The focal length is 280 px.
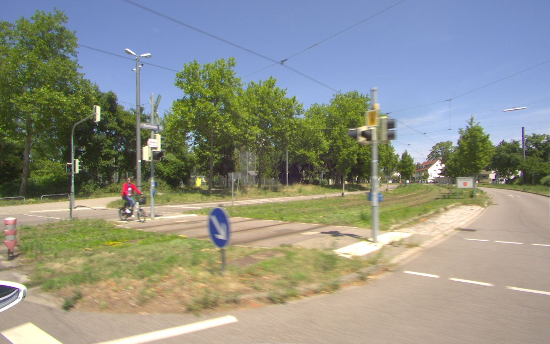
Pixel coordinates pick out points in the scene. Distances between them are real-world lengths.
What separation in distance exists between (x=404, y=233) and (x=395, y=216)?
14.5 feet

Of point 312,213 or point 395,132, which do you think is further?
point 312,213

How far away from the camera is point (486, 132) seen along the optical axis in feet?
75.0

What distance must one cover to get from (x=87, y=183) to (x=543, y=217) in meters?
34.7

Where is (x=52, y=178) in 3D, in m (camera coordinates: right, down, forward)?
(-25.35, 0.13, 32.05)

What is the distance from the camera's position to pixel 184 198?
24333 millimetres

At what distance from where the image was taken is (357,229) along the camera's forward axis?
29.6ft

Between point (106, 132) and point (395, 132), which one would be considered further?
point (106, 132)

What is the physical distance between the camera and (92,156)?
28997 mm

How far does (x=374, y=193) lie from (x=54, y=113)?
99.9 feet

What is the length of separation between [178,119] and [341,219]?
743 inches

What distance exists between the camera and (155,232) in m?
8.15

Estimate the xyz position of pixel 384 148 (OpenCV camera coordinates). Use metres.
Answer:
(11.77, -2.93, 30.40)

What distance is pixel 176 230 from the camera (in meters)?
9.00

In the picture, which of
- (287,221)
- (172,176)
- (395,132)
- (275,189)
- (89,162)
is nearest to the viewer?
(395,132)

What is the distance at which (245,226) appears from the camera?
32.3ft

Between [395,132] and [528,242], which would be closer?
[395,132]

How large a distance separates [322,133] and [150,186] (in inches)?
1122

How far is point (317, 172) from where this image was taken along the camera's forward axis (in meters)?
70.9

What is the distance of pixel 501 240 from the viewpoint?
24.5 feet

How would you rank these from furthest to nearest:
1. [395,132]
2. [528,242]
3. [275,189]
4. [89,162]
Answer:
[275,189], [89,162], [528,242], [395,132]

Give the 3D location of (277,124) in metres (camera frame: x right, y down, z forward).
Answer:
(0.24, -6.33, 34.98)

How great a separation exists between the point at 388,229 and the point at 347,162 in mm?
16640
